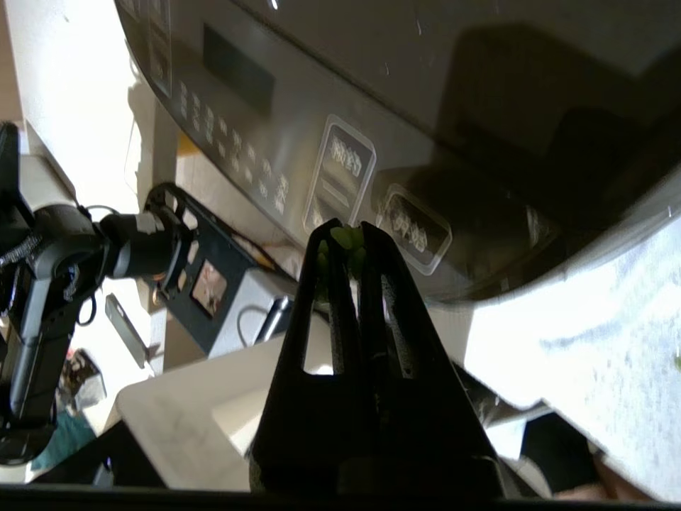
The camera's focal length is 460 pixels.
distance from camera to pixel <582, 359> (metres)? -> 0.32 metres.
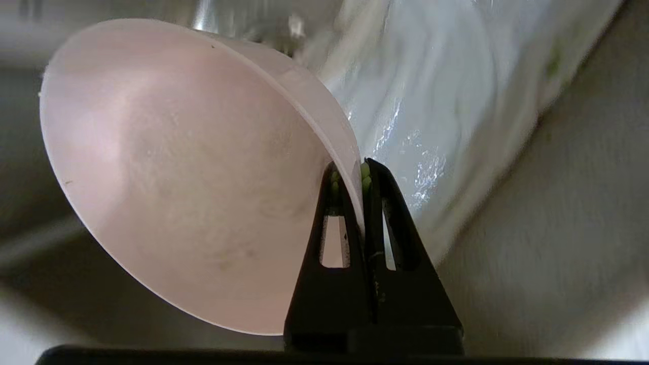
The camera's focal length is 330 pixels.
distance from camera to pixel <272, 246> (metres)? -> 0.19 metres.
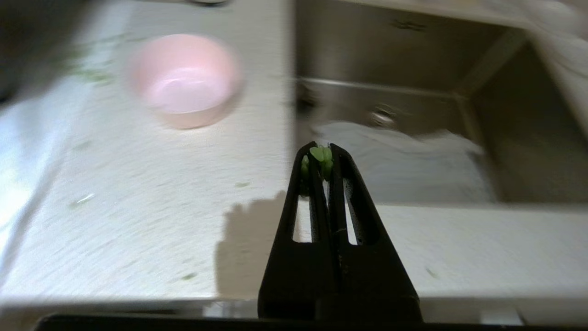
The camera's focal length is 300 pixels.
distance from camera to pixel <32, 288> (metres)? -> 0.26 metres.
